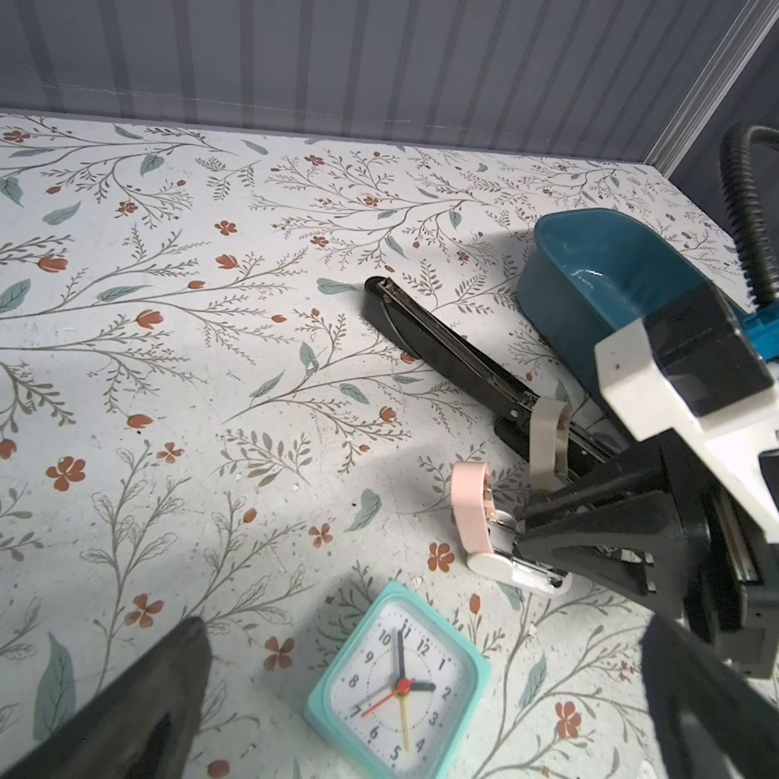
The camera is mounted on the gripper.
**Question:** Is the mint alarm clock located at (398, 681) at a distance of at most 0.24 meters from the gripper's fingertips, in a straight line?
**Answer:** Yes.

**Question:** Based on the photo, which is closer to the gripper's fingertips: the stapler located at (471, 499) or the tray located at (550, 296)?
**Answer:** The stapler.

